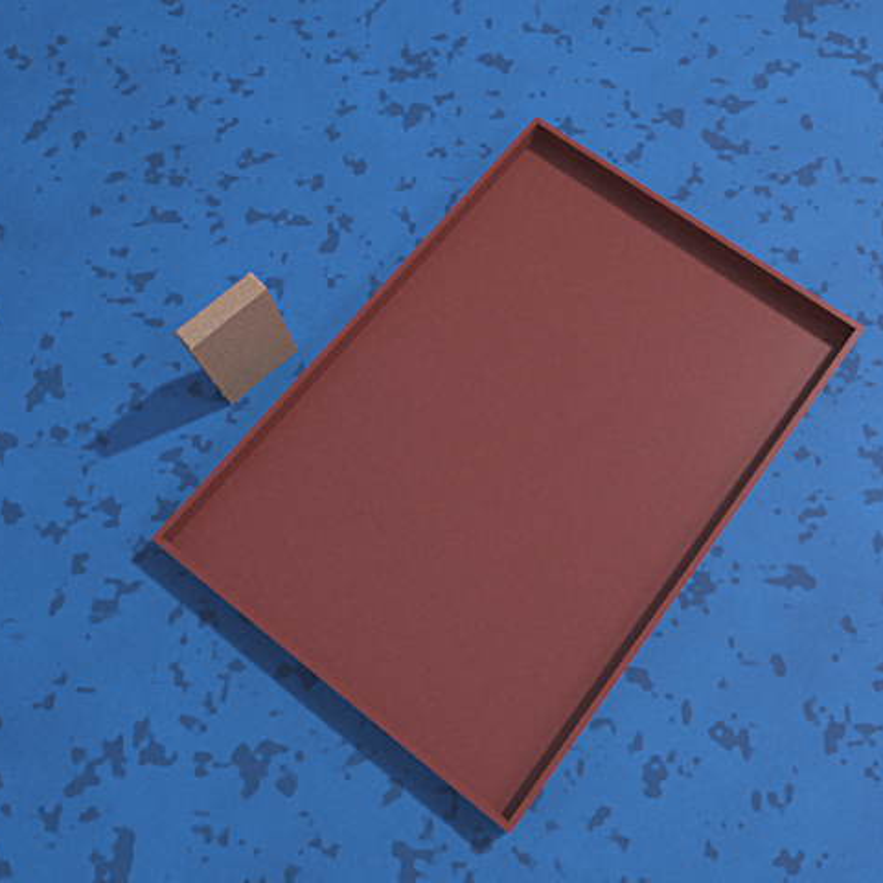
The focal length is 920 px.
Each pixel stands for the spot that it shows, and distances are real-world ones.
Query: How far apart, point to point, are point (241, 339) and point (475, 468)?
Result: 9.9 cm
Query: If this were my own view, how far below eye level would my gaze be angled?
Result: 71 deg
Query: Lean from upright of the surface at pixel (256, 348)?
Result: 0 deg
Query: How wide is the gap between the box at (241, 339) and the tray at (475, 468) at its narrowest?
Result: 1.3 cm
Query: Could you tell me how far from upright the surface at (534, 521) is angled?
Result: 90 deg
